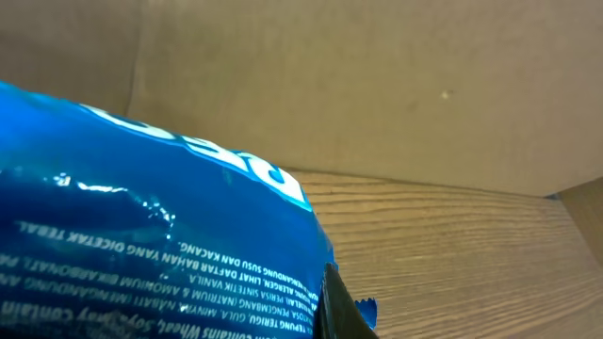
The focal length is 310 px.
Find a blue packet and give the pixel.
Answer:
(141, 217)

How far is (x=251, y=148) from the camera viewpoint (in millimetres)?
242

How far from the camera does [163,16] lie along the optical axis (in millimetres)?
138

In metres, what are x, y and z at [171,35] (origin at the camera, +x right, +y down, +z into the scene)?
(-0.062, -0.065, 0.147)

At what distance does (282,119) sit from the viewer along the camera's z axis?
22.2 cm

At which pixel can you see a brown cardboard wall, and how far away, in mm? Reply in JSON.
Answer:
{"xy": [377, 75], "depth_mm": 200}

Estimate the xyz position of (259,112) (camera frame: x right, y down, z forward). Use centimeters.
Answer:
(-2.7, -3.8, 21.1)

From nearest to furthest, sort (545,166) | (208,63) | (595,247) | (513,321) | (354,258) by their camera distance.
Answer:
(208,63) → (354,258) → (513,321) → (545,166) → (595,247)

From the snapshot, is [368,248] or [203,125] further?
[368,248]

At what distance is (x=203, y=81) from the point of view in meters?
0.177

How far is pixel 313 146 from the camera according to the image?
26.0 cm

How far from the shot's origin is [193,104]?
19.1cm

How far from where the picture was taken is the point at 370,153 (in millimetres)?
288

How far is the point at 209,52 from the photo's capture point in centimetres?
16.0

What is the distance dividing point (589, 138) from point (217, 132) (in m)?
0.407

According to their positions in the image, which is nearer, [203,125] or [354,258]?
[203,125]

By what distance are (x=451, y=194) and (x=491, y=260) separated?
0.284 feet

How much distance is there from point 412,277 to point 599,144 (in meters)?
0.302

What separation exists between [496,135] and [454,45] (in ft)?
0.512
